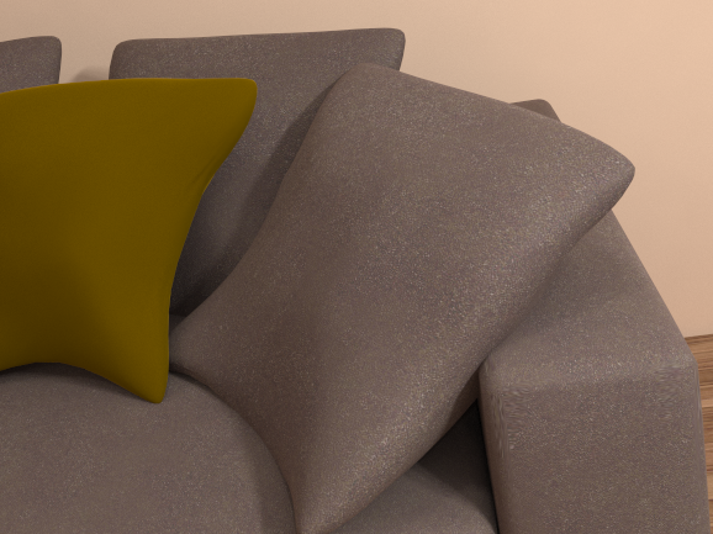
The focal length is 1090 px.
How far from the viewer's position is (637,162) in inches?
107

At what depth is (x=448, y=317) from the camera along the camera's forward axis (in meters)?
1.37

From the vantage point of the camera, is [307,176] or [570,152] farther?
[307,176]

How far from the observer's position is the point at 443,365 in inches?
54.2

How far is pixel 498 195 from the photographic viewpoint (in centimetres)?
140

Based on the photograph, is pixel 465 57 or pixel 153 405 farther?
pixel 465 57

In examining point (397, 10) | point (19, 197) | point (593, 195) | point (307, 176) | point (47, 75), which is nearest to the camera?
point (593, 195)

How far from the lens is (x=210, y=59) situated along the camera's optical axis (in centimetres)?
211

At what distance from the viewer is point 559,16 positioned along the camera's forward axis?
2582mm

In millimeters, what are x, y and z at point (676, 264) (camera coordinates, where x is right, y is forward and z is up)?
(814, 2824, 8)

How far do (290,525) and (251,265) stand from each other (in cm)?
45

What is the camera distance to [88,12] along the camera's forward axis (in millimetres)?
2602

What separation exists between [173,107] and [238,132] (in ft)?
0.39

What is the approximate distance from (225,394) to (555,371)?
1.97 feet

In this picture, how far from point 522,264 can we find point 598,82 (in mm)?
1416

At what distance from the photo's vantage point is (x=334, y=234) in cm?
155

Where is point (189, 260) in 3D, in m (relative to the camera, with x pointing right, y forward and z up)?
(-0.31, 2.03, 0.01)

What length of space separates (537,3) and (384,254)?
4.37 feet

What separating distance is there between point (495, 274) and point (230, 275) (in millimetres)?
626

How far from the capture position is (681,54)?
261cm

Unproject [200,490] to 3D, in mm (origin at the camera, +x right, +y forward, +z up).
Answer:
(-221, 1561, -315)

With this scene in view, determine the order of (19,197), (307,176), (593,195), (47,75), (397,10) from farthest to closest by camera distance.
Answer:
(397,10) > (47,75) > (19,197) > (307,176) > (593,195)
